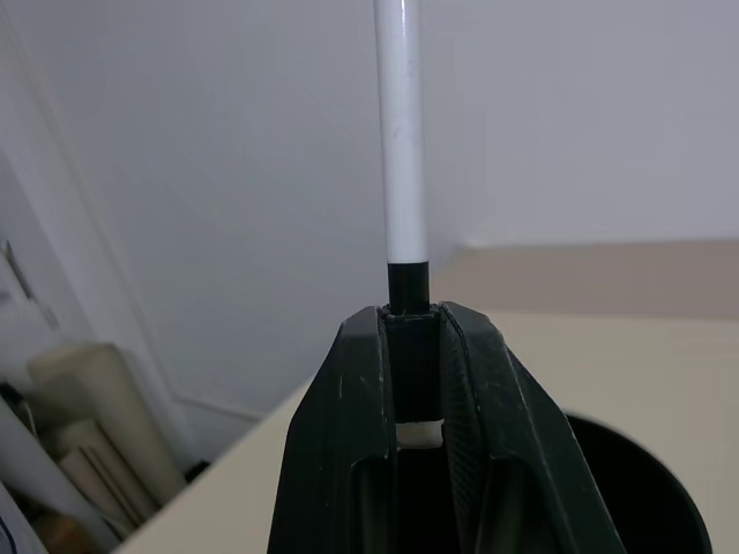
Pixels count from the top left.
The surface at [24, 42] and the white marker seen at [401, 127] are 1156 mm apart.
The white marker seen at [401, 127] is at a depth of 87 mm.
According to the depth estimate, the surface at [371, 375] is 71 mm from the camera.
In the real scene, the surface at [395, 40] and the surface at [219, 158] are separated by 773 mm, point to point.
